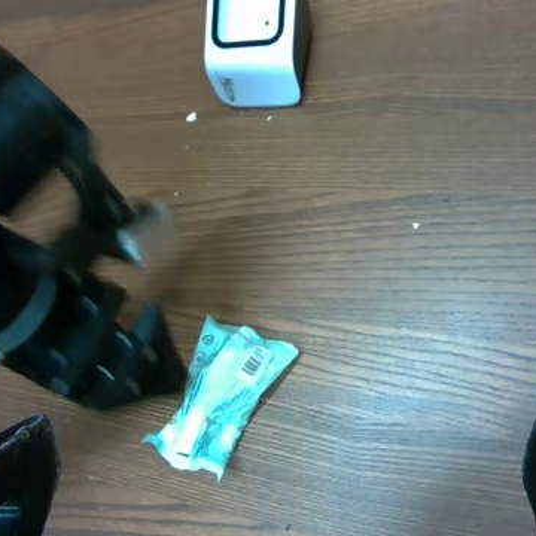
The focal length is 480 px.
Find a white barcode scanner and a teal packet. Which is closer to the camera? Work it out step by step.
White barcode scanner: at (258, 29), depth: about 44.0 cm
Teal packet: at (238, 364), depth: about 38.4 cm
Compare the depths: 38.4 < 44.0
Closer: teal packet
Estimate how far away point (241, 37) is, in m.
0.445
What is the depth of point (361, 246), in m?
0.421
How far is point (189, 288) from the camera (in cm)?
45.8
